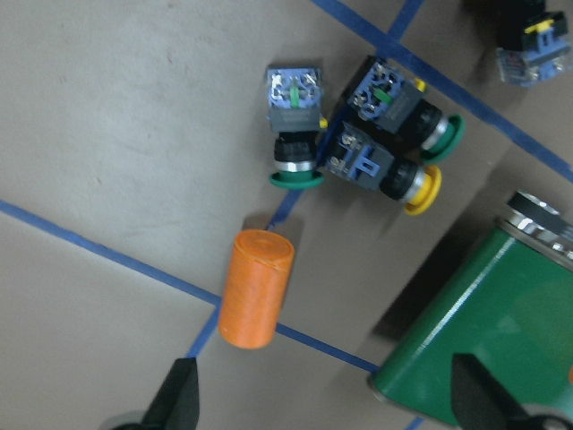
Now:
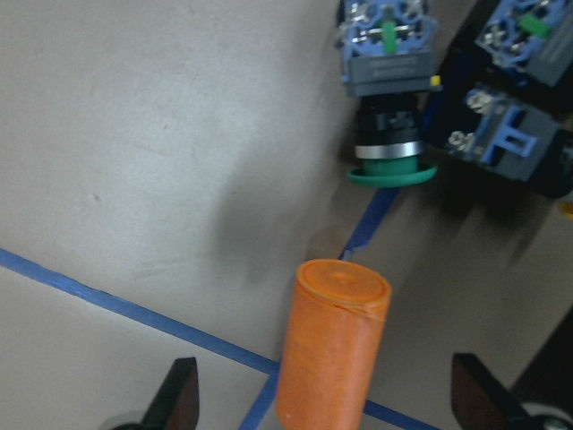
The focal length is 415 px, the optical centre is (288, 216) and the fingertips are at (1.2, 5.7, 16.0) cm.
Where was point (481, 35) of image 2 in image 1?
[350, 99]
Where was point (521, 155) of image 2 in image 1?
[371, 175]
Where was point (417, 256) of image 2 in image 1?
[317, 230]
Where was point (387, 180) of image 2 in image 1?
[292, 185]
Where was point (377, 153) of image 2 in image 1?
[286, 167]
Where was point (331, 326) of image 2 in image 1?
[252, 273]
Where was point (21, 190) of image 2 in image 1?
[45, 172]
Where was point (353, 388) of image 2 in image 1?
[266, 312]
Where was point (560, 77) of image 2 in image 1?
[399, 128]
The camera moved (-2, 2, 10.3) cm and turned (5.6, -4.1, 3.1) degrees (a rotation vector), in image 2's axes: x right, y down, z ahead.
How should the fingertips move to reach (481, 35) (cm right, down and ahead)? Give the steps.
In image 1: (350, 99)
Lens distortion: small
Without the rotation = (350, 99) rotated by (-5.6, 4.1, -3.1) degrees = (374, 137)
Disparity in x = 374 - 481 = -107 px
Pixels from centre = 374 - 288 = 86 px
Depth = (focal length · move right - pixels from centre · move ahead) / disparity = (415 · (-2) - 86 · 10.3) / (-107) = (-830 - 885.8) / (-107) = -1715.8 / (-107) = 16.0 cm
Right of the camera = (x - centre x) · depth / focal length = (481 - 288) · 16.0 / 415 = 7.4 cm
Down from the camera = (y - centre y) · depth / focal length = (35 - 216) · 16.0 / 415 = -7.0 cm
From the fingertips = (right, down, depth) - fingertips = (7.4, -7.0, 16.0) - (1.2, 5.7, 16.0) = (6.2, -12.7, 0.0) cm
Would the fingertips close on that exact spot? no
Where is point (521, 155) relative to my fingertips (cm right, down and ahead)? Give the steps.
In image 1: (371, 175)
Lens distortion: small
Without the rotation = (371, 175) rotated by (-5.6, 4.1, -3.1) degrees = (401, 210)
Disparity in x = 401 - 521 = -120 px
Pixels from centre = 401 - 288 = 113 px
Depth = (focal length · move right - pixels from centre · move ahead) / disparity = (415 · (-2) - 113 · 10.3) / (-120) = (-830 - 1163.9) / (-120) = -1993.9 / (-120) = 16.6 cm
Right of the camera = (x - centre x) · depth / focal length = (521 - 288) · 16.6 / 415 = 9.3 cm
Down from the camera = (y - centre y) · depth / focal length = (155 - 216) · 16.6 / 415 = -2.4 cm
From the fingertips = (right, down, depth) - fingertips = (9.3, -2.4, 16.6) - (1.2, 5.7, 16.0) = (8.1, -8.1, 0.6) cm
Would the fingertips close on that exact spot? no
